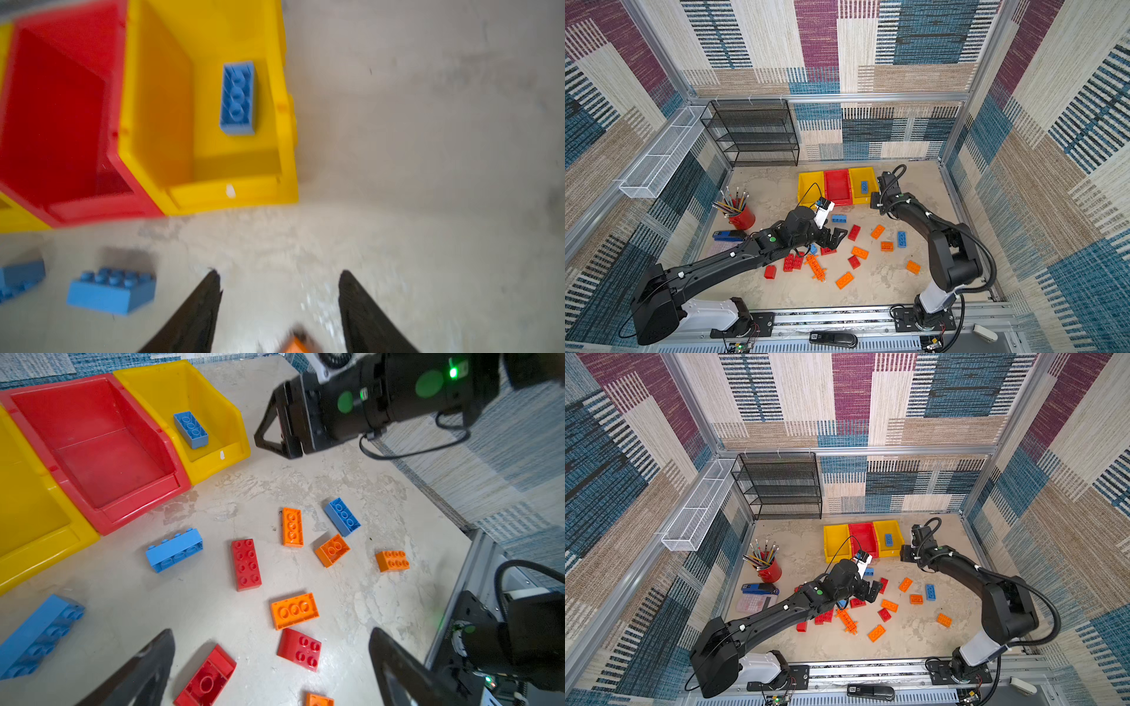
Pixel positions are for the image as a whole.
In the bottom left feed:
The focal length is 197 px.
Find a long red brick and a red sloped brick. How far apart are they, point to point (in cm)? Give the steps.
Long red brick: pixel (246, 564), depth: about 27.1 cm
Red sloped brick: pixel (299, 649), depth: about 24.3 cm
Offset across the image: about 11.6 cm
Depth offset = 27.1 - 24.3 = 2.8 cm
Straight-line distance = sqrt(offset across the image^2 + depth offset^2) = sqrt(11.6^2 + 2.8^2) = 11.9 cm
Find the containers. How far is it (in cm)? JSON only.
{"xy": [100, 445], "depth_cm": 30.0}
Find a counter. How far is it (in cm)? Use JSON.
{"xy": [122, 597], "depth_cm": 23.2}
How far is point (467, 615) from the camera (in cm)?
34.8
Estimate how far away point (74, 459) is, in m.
0.28
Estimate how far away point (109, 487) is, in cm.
27.7
